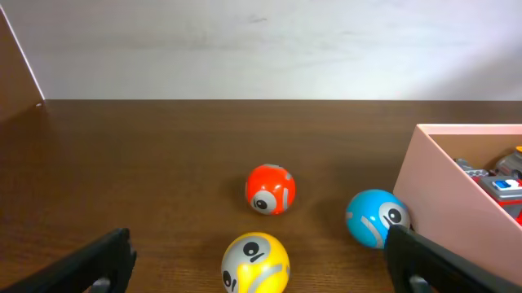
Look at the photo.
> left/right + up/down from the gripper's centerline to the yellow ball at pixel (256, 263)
0.4 centimetres to the left, 9.7 centimetres down
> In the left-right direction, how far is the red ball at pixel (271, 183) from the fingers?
1.0 centimetres to the right
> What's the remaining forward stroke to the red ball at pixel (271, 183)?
17.3 centimetres
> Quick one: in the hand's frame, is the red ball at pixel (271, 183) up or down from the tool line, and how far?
9.1 centimetres down
